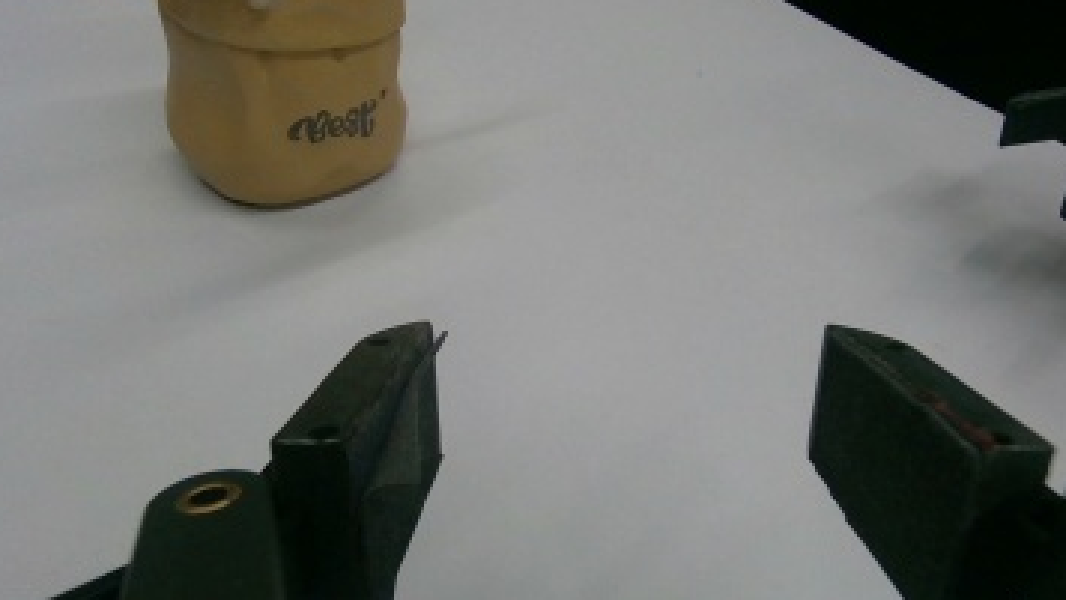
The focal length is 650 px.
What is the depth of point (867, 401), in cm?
8.7
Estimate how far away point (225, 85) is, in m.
0.205
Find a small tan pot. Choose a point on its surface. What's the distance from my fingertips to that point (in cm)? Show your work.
Where the fingertips would meet: at (620, 384), depth ≈ 11.4 cm
Small tan pot: at (285, 105), depth ≈ 21.2 cm
Ahead = object depth - fingertip depth = 21.2 - 11.4 = 9.8 cm
Right of the fingertips ≈ -10.2 cm
Down from the fingertips ≈ -8.5 cm
Total distance = √(ahead² + right² + down²) = √(9.8² + (-10.2)² + (-8.5)²) = 16.5 cm
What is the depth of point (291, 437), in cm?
6.9
